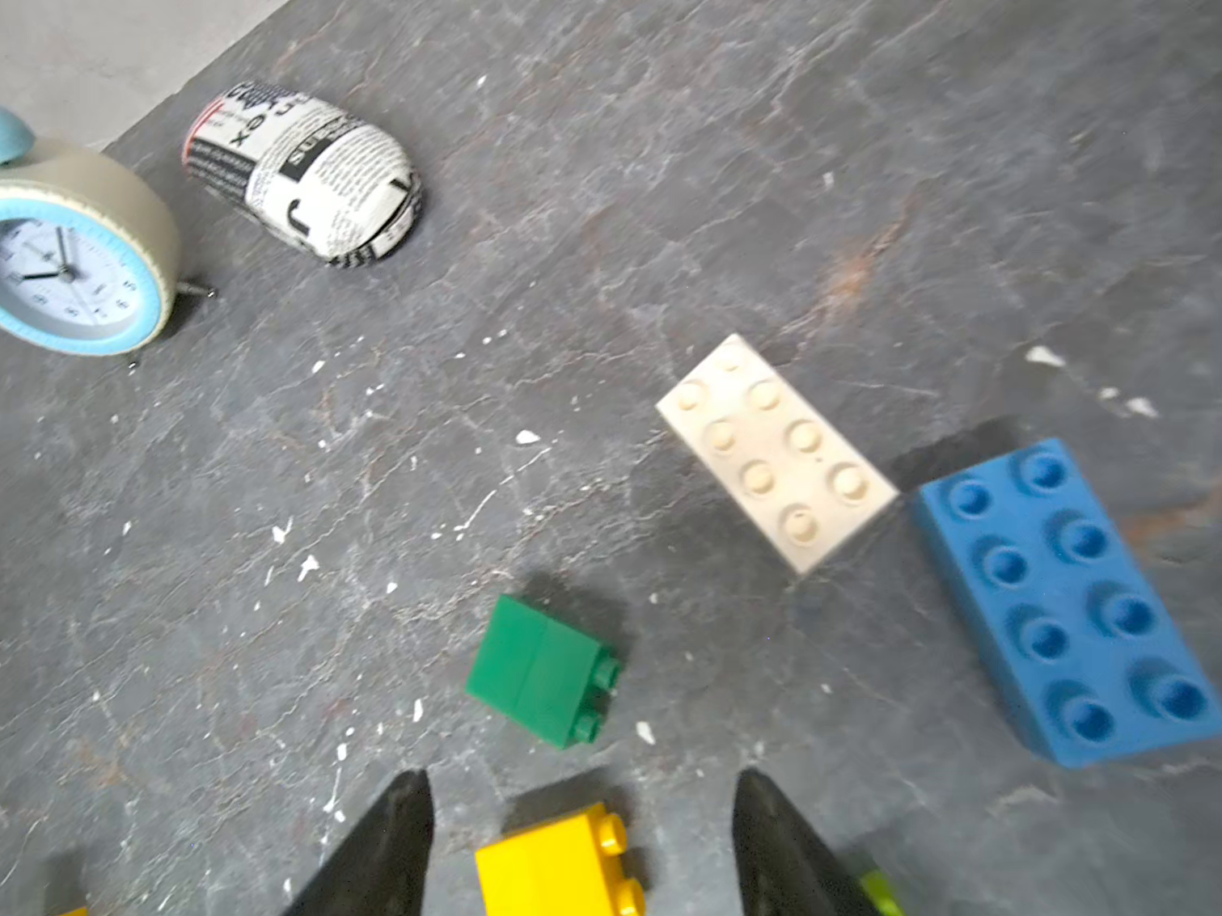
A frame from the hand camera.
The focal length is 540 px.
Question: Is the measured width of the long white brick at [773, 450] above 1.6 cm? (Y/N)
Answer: Y

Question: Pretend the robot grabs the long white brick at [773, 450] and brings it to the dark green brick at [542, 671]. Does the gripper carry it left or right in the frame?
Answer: Left

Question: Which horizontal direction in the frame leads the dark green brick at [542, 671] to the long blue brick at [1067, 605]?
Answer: Right

